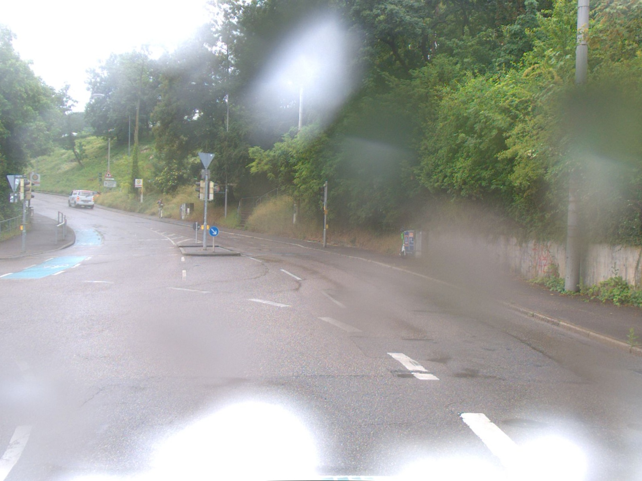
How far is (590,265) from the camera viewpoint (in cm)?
1524

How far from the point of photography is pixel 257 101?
5715 centimetres

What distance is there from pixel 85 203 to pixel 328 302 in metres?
64.5

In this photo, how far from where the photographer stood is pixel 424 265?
23.1 meters

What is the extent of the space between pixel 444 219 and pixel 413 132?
3610 millimetres

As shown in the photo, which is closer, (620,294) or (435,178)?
(620,294)

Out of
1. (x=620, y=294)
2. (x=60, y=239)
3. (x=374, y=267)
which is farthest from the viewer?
(x=60, y=239)

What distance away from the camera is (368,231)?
34288 millimetres

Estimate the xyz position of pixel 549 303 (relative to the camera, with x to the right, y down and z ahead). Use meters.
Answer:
(4.63, 1.22, 13.16)

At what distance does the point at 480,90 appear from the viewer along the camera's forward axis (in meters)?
20.0

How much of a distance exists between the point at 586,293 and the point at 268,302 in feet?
23.9

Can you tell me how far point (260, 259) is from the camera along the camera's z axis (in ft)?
83.7

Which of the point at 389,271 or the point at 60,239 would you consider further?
the point at 60,239

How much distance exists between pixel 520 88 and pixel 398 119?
876 centimetres

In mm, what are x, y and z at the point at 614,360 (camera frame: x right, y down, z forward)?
(3789, 1472, 8386)

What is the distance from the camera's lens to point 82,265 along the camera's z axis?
23.3 meters

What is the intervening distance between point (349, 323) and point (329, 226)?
23.1 meters

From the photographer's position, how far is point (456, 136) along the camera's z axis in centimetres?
2139

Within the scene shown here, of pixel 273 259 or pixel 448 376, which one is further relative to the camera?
pixel 273 259

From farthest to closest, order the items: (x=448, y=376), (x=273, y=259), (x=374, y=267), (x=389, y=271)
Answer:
1. (x=273, y=259)
2. (x=374, y=267)
3. (x=389, y=271)
4. (x=448, y=376)

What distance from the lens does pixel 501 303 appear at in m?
13.8

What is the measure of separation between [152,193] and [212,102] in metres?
21.6

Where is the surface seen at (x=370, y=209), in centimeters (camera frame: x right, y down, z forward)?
(247, -149, 3228)
